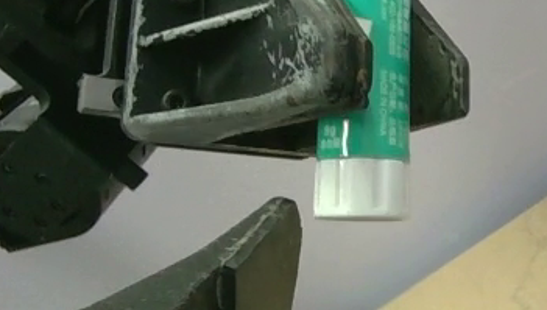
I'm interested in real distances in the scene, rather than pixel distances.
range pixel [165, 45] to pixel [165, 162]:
0.553 m
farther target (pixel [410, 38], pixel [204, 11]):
pixel [204, 11]
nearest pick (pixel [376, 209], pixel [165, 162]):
pixel [376, 209]
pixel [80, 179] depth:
0.310 m
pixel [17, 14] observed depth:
0.273 m
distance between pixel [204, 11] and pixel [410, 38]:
0.065 m
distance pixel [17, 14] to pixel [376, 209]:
0.188 m
